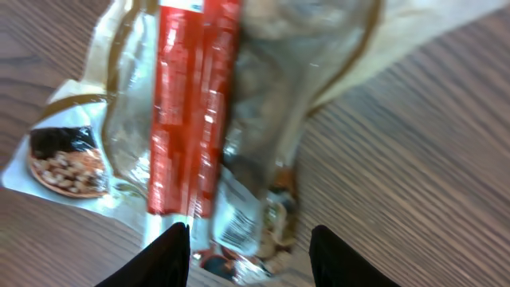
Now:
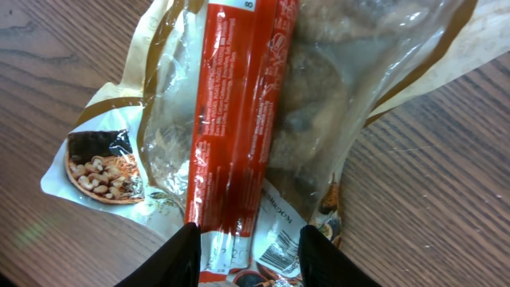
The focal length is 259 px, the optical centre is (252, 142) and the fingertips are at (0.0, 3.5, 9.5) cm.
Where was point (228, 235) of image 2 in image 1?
[190, 218]
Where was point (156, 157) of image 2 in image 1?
[120, 149]
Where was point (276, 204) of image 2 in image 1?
[231, 186]
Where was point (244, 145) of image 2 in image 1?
[199, 133]
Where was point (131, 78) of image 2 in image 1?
[93, 76]
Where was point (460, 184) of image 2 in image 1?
[392, 162]
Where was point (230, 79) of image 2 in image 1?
[184, 73]
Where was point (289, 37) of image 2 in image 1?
[236, 36]
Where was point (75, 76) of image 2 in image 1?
[36, 76]
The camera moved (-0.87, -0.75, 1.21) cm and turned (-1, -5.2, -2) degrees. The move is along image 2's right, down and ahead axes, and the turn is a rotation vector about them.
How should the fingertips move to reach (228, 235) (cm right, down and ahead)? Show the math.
Match in image 1: (190, 218)
Lens distortion: small
With the camera's turn undone = (190, 218) rotated by (1, 5.2, 2) degrees = (212, 210)
Shift in y = 210 - 235 = -25 px
Pixels from centre = 210 - 142 = 68 px
Depth = (focal length * move down - pixels from centre * move ahead) / shift = (259 * (-0.75) - 68 * 1.21) / (-25) = (-194.25 - 82.28) / (-25) = -276.53 / (-25) = 11.1 cm
Right of the camera = (x - centre x) * depth / focal length = (228 - 252) * 11.1 / 259 = -1.0 cm
Down from the camera = (y - centre y) * depth / focal length = (235 - 142) * 11.1 / 259 = 4.0 cm
From the fingertips = (right, down, depth) - fingertips = (-1.0, 4.0, 11.1) - (0.0, 3.5, 9.5) = (-1.0, 0.5, 1.6) cm
Would closing now pinch that exact spot? maybe
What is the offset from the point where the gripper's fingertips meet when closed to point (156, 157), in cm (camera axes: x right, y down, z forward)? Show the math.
Match in image 1: (120, 149)
Lens distortion: small
With the camera's turn undone = (120, 149) rotated by (1, 5.2, 2) degrees = (148, 140)
Shift in y = 140 - 157 = -17 px
Pixels from centre = 140 - 142 = -2 px
Depth = (focal length * move down - pixels from centre * move ahead) / shift = (259 * (-0.75) - (-2) * 1.21) / (-17) = (-194.25 - (-2.42)) / (-17) = -191.83 / (-17) = 11.3 cm
Right of the camera = (x - centre x) * depth / focal length = (156 - 252) * 11.3 / 259 = -4.2 cm
Down from the camera = (y - centre y) * depth / focal length = (157 - 142) * 11.3 / 259 = 0.7 cm
From the fingertips = (right, down, depth) - fingertips = (-4.2, 0.7, 11.3) - (0.0, 3.5, 9.5) = (-4.2, -2.8, 1.8) cm
Would closing now pinch that exact spot? no
